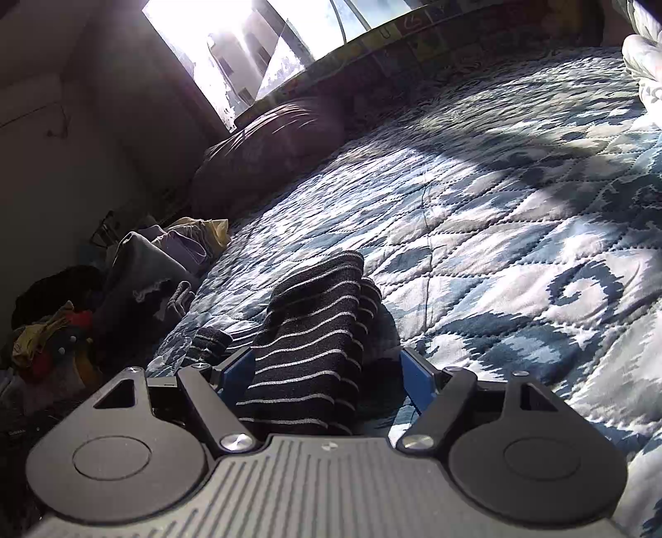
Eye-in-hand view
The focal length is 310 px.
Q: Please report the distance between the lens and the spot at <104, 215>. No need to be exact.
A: 1.64 meters
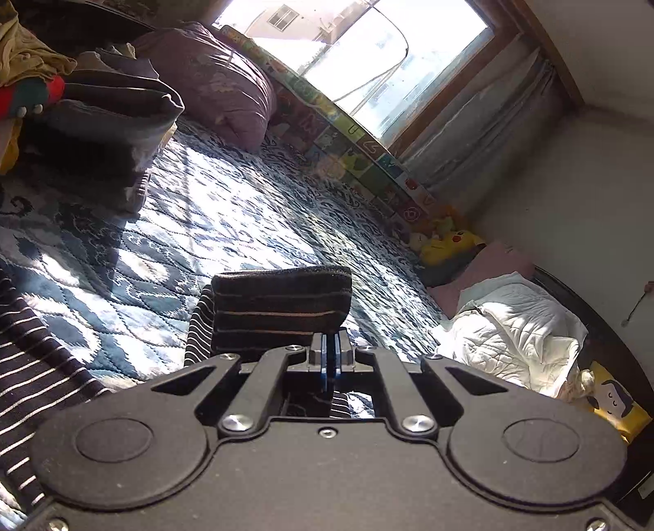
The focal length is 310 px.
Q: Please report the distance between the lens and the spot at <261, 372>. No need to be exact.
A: 0.09 meters
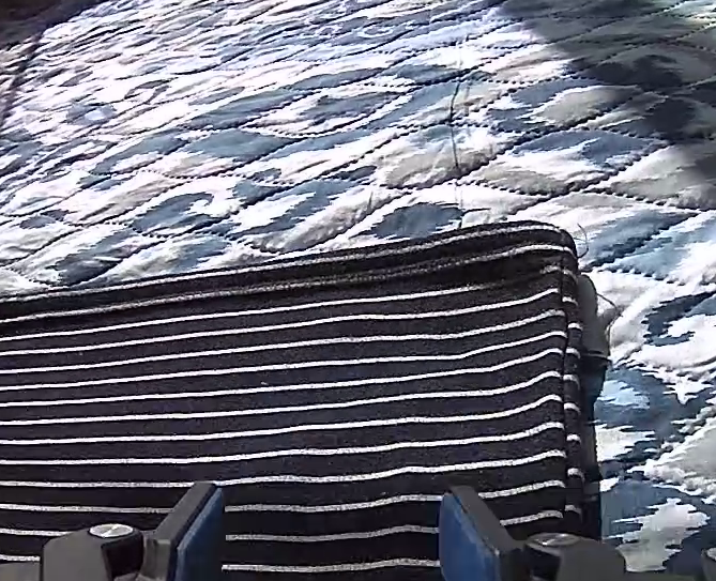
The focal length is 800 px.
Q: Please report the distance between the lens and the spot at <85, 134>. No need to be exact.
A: 0.51 meters
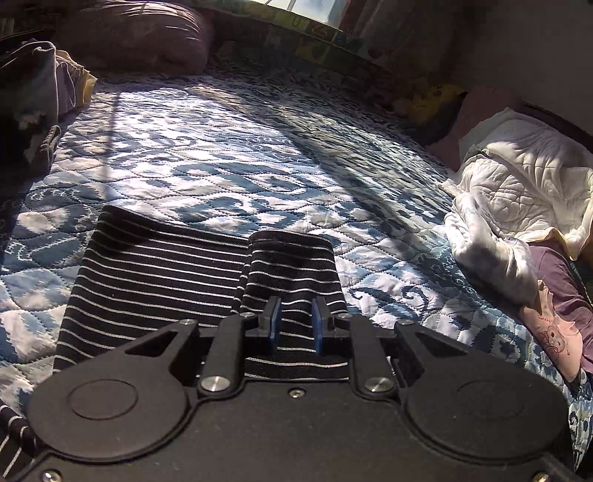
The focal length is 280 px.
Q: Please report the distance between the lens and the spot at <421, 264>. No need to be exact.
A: 0.38 meters
